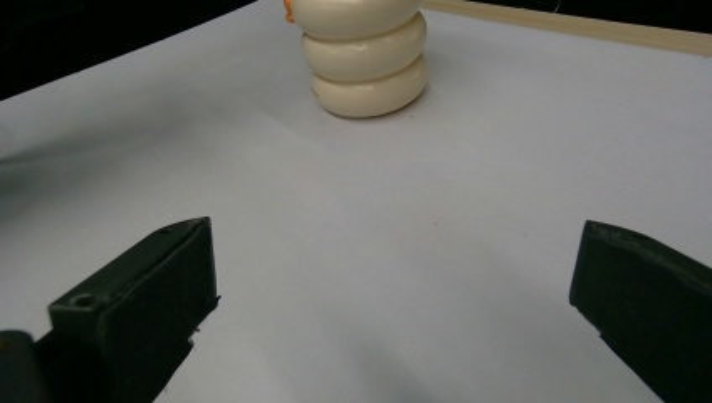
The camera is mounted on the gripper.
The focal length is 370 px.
How far from the camera would you say the holder @ x=365, y=57 is? Answer in a sentence.
=> The camera is separated from the holder @ x=365, y=57 by 26 cm.
Nearer to camera: pixel x=209, y=204, or pixel x=496, y=57? Answer in a sentence.
=> Between pixel x=209, y=204 and pixel x=496, y=57, the lens is nearest to pixel x=209, y=204.
Tell me if pixel x=477, y=46 is beyond 20 cm from the camera. Yes or no?
=> yes
What's the range from the camera to pixel x=368, y=178? Answer in a sentence.
=> In camera coordinates, pixel x=368, y=178 has a depth of 25 cm.
Which has the larger distance to the camera, pixel x=692, y=225 or pixel x=630, y=113? Answer in a sentence.
=> Depth comparison of pixel x=692, y=225 and pixel x=630, y=113: the farther is pixel x=630, y=113.
